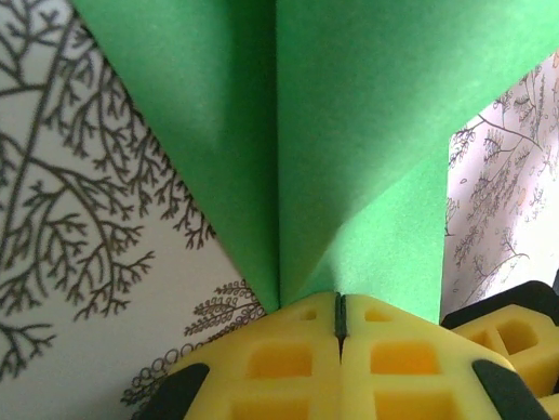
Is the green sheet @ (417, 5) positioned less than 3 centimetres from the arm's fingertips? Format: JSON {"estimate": false}
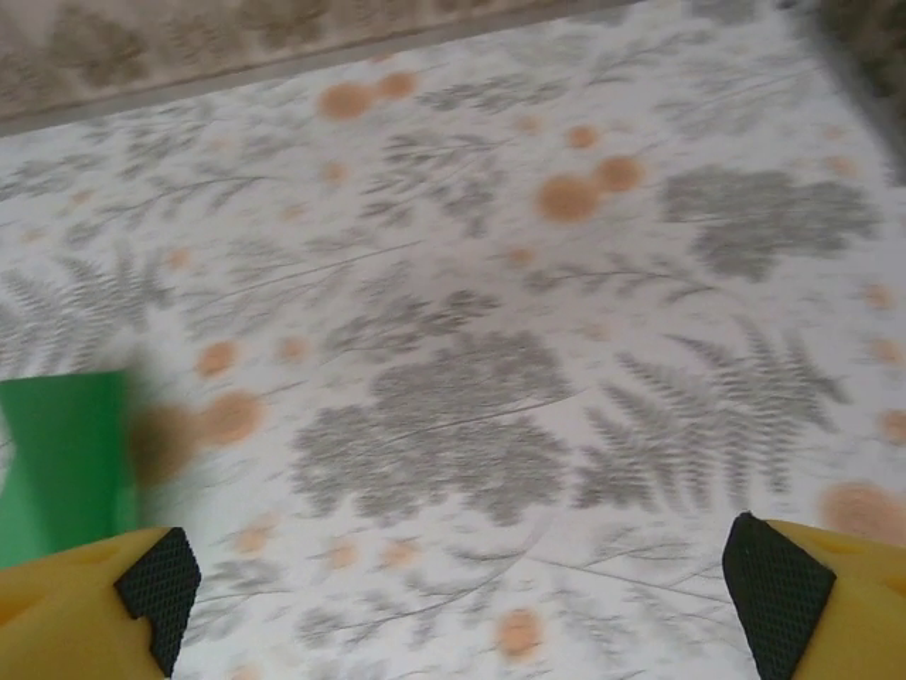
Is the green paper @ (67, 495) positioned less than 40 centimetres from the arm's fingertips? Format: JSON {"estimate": true}
